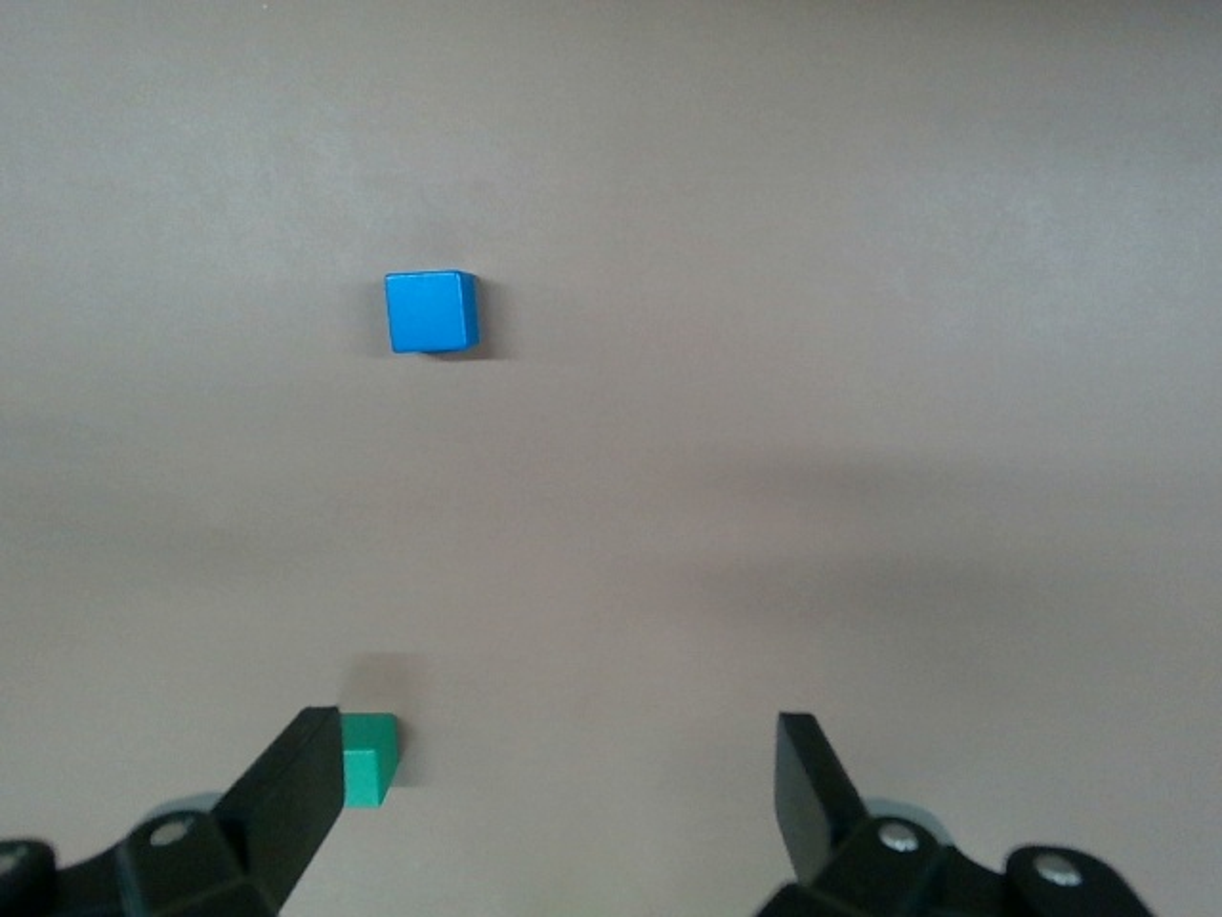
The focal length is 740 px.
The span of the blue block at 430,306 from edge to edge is 5.6 centimeters.
